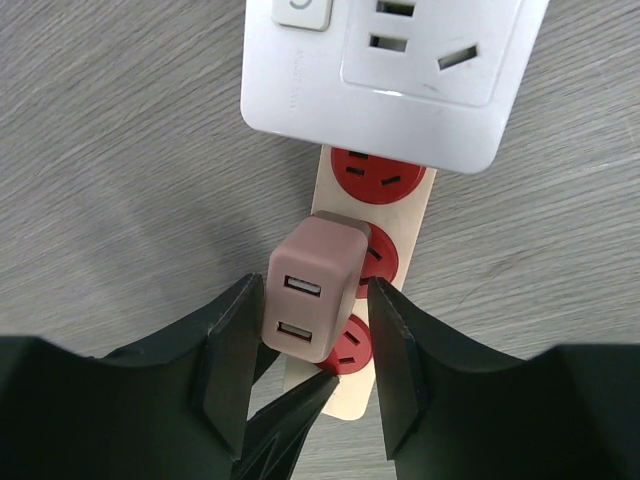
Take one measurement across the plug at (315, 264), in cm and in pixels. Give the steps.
Actual size ≈ 5.8 cm
Endpoints: (293, 355), (329, 213)
Size in pixels = √((329 - 293)² + (355 - 213)²) = 146 px
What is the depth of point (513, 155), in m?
0.164
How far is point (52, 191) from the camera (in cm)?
23.6
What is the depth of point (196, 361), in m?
0.074
